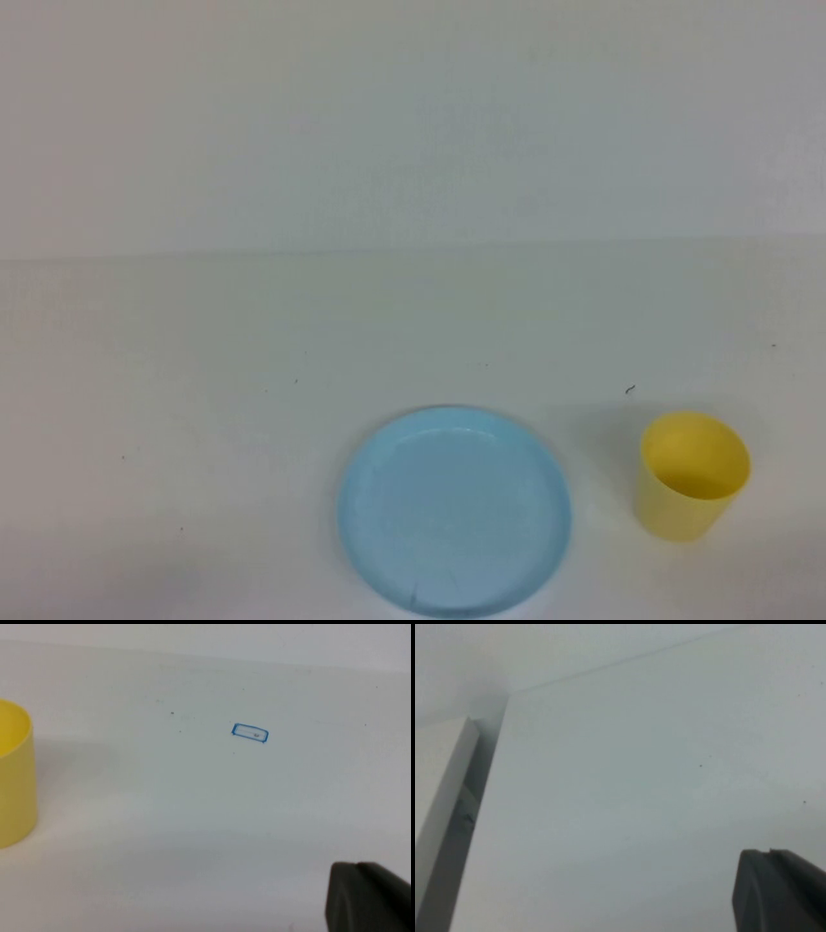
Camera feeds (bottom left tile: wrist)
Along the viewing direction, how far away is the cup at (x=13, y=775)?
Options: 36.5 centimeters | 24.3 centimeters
24.3 centimeters
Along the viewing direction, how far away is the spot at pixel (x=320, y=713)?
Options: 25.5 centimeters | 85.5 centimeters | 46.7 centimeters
46.7 centimeters
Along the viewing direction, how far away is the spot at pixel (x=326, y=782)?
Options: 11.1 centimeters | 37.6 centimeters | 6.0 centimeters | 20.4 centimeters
37.6 centimeters
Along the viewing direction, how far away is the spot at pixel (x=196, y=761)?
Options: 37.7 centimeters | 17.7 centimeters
37.7 centimeters
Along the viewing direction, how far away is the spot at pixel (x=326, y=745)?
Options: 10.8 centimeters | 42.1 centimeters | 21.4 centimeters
42.1 centimeters
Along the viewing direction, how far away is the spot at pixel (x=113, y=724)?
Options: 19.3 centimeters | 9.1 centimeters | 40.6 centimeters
40.6 centimeters
